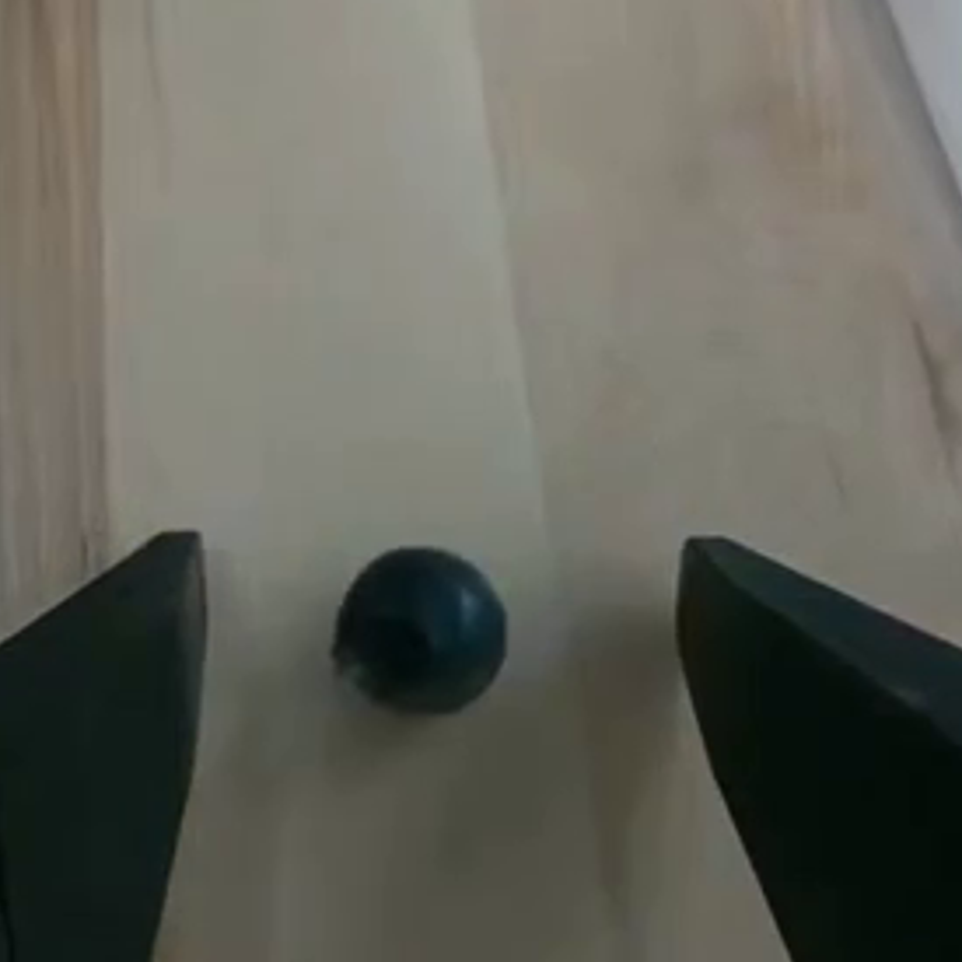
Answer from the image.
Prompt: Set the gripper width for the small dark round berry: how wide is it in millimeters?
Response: 16 mm wide.

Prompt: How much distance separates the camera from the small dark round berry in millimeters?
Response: The camera is 105 mm from the small dark round berry.

